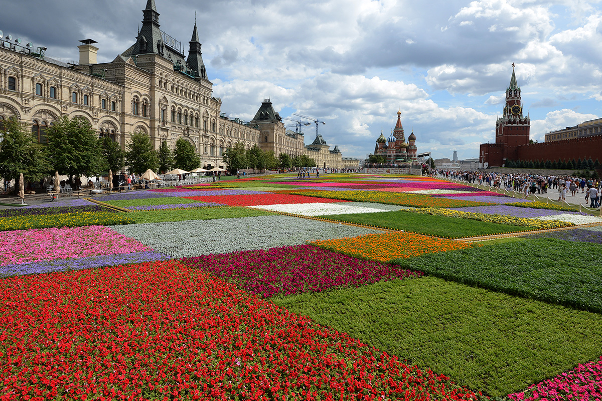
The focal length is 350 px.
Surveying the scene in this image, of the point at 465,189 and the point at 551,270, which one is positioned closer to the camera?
the point at 551,270

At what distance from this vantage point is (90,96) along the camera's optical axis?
43.9 metres

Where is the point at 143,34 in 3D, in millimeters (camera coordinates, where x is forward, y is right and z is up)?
(60375, -27327, 28896)

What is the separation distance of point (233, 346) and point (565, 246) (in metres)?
13.2

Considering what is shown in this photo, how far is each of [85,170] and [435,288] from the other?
115ft

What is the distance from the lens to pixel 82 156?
106 feet

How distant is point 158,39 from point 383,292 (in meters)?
67.3

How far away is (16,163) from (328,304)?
97.9 ft

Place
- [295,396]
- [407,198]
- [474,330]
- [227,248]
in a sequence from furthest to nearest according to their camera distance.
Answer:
[407,198]
[227,248]
[474,330]
[295,396]

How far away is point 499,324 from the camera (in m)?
7.08

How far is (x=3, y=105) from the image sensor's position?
34000mm

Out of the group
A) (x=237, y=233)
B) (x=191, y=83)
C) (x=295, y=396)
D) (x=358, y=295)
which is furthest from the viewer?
(x=191, y=83)

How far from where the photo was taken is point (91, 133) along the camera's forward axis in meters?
34.5

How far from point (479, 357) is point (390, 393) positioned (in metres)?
1.88

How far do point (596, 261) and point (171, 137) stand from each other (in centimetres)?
6163

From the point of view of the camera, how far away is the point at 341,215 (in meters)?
20.3

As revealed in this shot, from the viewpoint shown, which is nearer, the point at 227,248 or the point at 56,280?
the point at 56,280

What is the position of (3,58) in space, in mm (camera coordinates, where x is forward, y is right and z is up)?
(33875, -29027, 13866)

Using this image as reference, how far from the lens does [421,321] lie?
716cm

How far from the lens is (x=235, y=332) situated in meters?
6.63

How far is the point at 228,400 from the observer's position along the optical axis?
16.2ft

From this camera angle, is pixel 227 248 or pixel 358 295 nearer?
pixel 358 295

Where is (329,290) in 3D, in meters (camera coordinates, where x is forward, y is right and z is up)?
(8.85, 0.73, -2.29)
